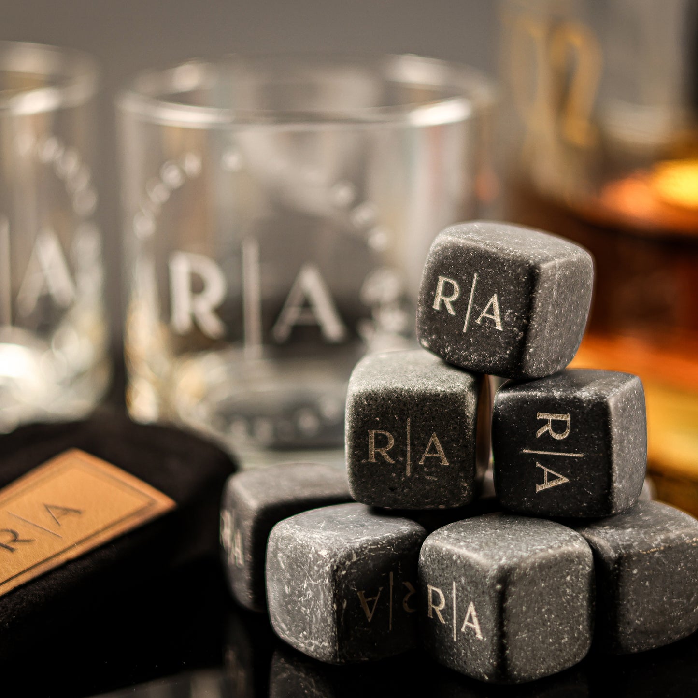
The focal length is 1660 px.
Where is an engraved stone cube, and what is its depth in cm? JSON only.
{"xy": [505, 299], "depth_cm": 27.2}
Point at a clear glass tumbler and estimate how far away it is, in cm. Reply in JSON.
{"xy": [285, 231], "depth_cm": 34.0}
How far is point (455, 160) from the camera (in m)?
0.34
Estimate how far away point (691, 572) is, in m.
0.28
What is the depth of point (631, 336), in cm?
35.3
